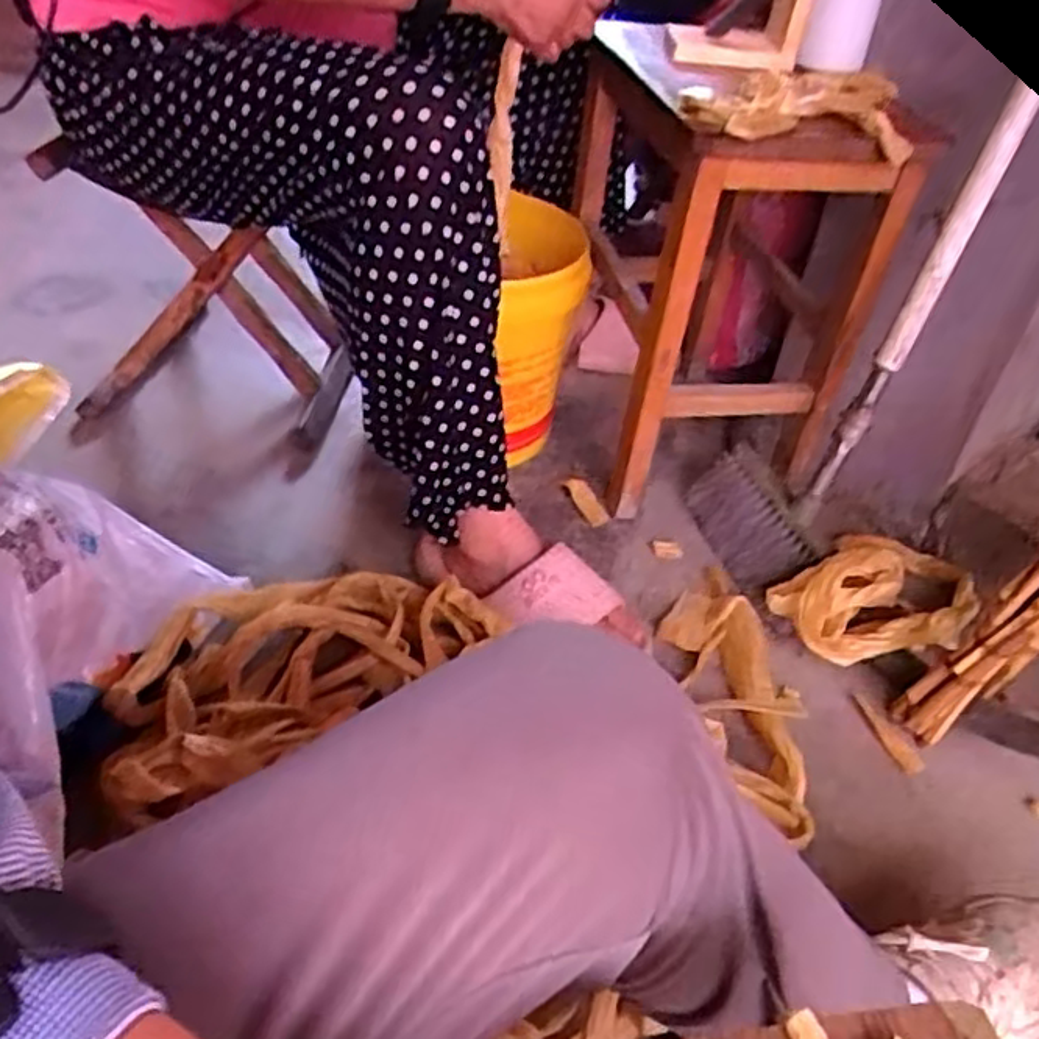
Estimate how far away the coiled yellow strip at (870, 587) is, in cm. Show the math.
Endpoints: (768, 611), (972, 578)
Real size ≈ 20.6 cm
Size in pixels = sqrt((972 - 768)^2 + (611 - 578)^2) = 207 px
Focal length ≈ 920 px
Distance from the camera = focal length * real size / size in pixels = 920 * 20.6 / 207 = 91.6 cm
